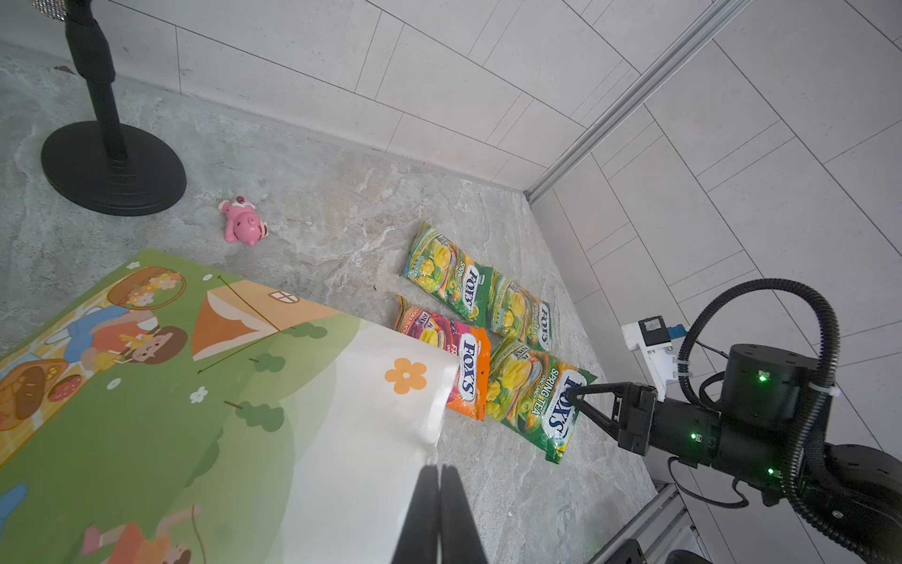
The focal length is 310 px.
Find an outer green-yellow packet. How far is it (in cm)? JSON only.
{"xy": [531, 379], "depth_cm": 47.7}
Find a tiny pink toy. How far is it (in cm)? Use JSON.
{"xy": [245, 230], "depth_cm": 38.0}
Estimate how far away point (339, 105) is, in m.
0.537
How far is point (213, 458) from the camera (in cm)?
15.6
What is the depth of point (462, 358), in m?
0.478
